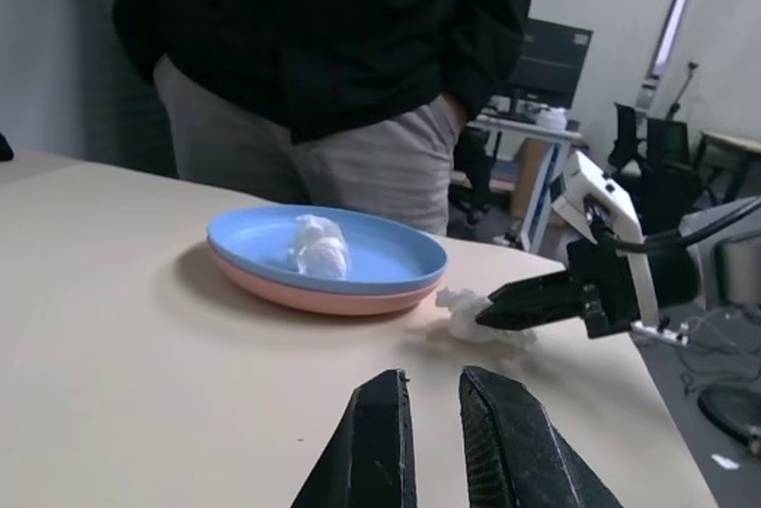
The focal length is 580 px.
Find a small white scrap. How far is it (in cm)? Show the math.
Pixel: (319, 255)
Edge pixels: (294, 241), (348, 253)
Size in pixels = √((348 - 294)² + (253 - 241)²) = 55 px
Actual size ≈ 4.2 cm
Distance from the camera = focal length × actual size / size in pixels = 580 × 4.2 / 55 = 44.3 cm
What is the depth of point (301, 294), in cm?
39.2
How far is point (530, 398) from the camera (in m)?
0.083
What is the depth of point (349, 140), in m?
0.788
